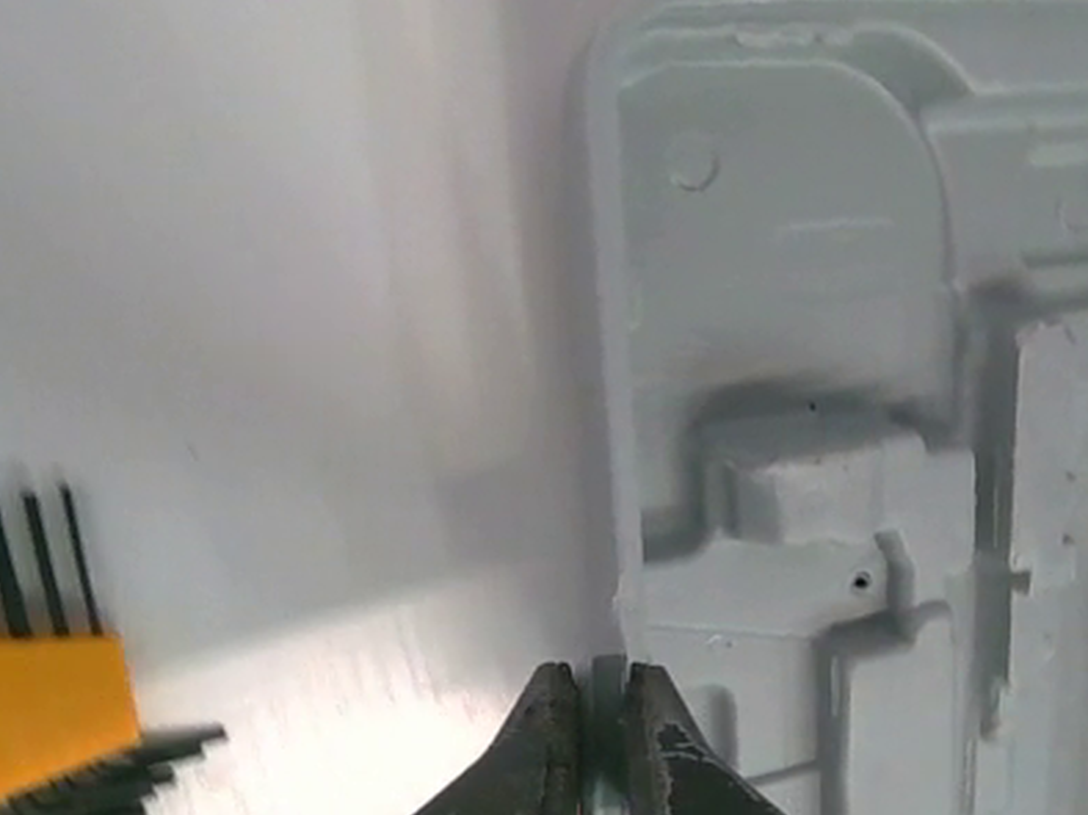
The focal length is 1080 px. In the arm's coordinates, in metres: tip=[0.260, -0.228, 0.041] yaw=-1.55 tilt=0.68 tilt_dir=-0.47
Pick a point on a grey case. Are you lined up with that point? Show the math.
Grey case: at (956, 255)
Spot straight below the gripper: (535, 624)
Offset right in the picture ≈ 0.072 m
Offset up in the picture ≈ 0.059 m
Picture right, in the arm's axes = (cos(yaw), sin(yaw)) = (cos(-1.55), sin(-1.55)) = (0.021, -1.000)
Picture up, in the arm's axes = (-sin(yaw), cos(yaw)) = (1.000, 0.021)
Move = offset right · picture right + offset up · picture up = 0.072 · (0.021, -1.000) + 0.059 · (1.000, 0.021) = (0.061, -0.071) m
New position = tip + move = (0.260, -0.228) + (0.061, -0.071) = (0.321, -0.299) m
Length of the move = √(0.061² + (-0.071)²) = 0.094 m
Lined up (within 0.02 m)? 0.094 ≥ 0.02, so no
